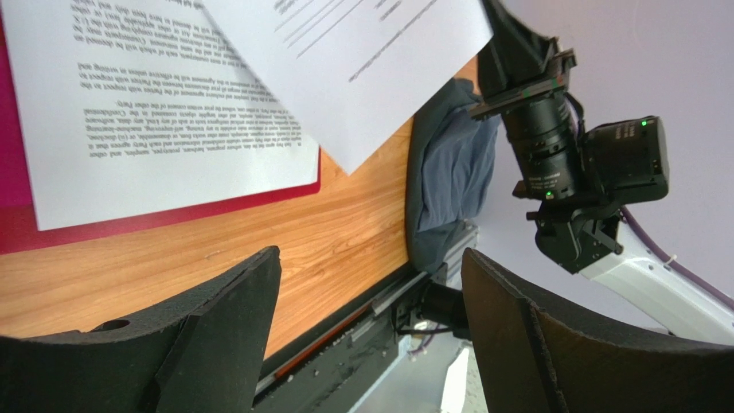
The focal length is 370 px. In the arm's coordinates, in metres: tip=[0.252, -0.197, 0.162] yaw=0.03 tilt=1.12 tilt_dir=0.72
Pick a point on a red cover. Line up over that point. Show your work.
Red cover: pixel (21, 237)
Spot straight below the gripper: (159, 205)
Error right in the image ≈ -0.065 m
Error up in the image ≈ -0.002 m
Image right, in the arm's axes = (cos(yaw), sin(yaw)) = (cos(0.03), sin(0.03)) = (1.000, 0.030)
Image up, in the arm's axes = (-sin(yaw), cos(yaw)) = (-0.030, 1.000)
Move = error right × image right + error up × image up = -0.065 × (1.000, 0.030) + (-0.002) × (-0.030, 1.000) = (-0.065, -0.004) m
New position = tip + move = (0.252, -0.197) + (-0.065, -0.004) = (0.187, -0.201) m
Distance to move = √((-0.065)² + (-0.004)²) = 0.065 m
Lined up before the move (within 0.02 m)? 0.065 ≥ 0.02, so no
